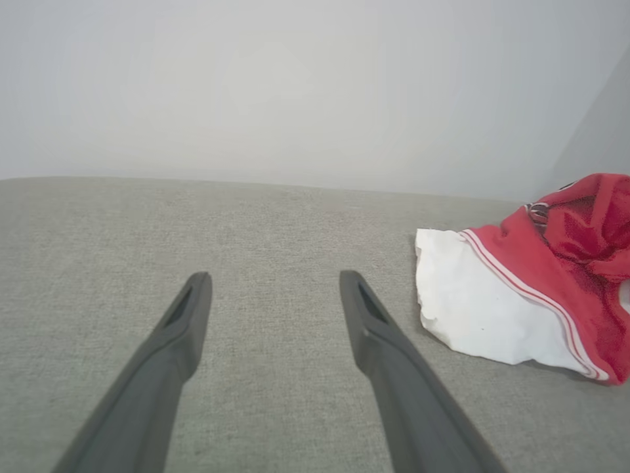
Pixel column 207, row 260 is at a depth of 0.265 m.
The 3D distance between pixel column 550, row 162 and pixel column 207, row 260 comes to 0.735 m.
Seen from the camera, pixel column 600, row 290 lies at a depth of 0.310 m.
Between pixel column 280, row 353 and pixel column 458, row 27, the one lying at greater depth is pixel column 458, row 27.
Seen from the camera, pixel column 594, row 454 lies at a depth of 0.203 m.
Of pixel column 550, row 162 and pixel column 220, row 279, the one farther from the camera is pixel column 550, row 162.
A string stretched from pixel column 220, row 279 to pixel column 280, row 353 would measure 0.077 m.
